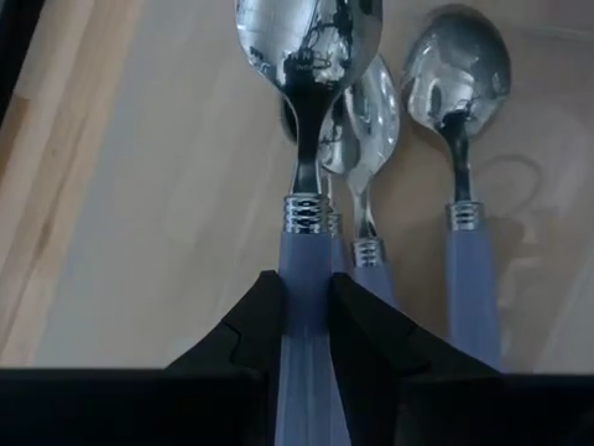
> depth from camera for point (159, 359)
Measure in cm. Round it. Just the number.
18
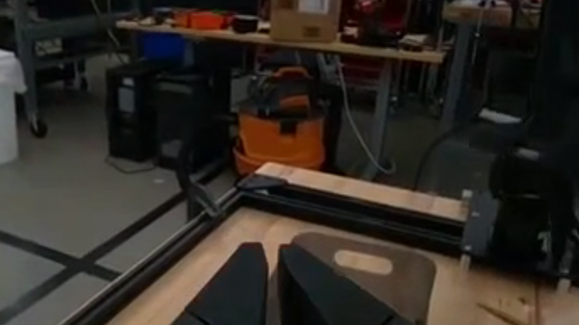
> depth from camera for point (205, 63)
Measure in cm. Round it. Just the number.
340
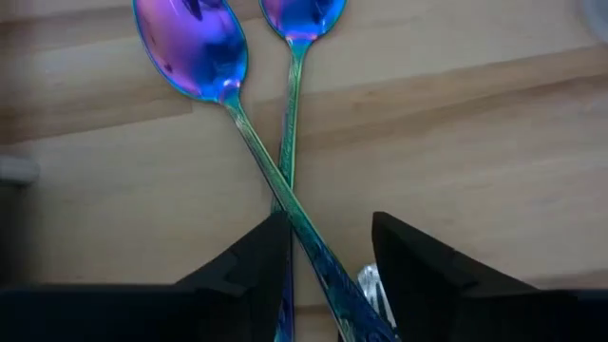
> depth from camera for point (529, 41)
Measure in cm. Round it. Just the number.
13
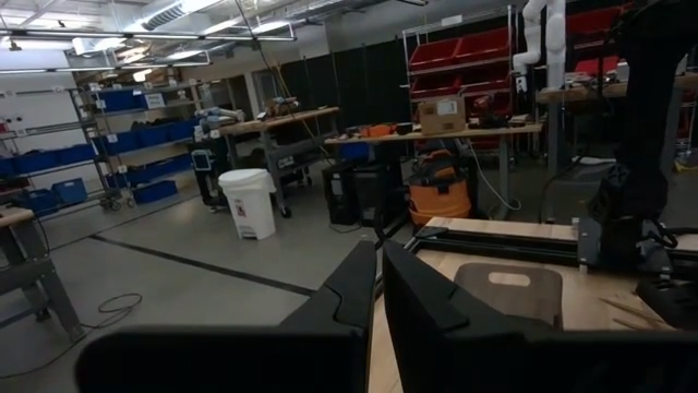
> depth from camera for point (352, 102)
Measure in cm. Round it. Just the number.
501
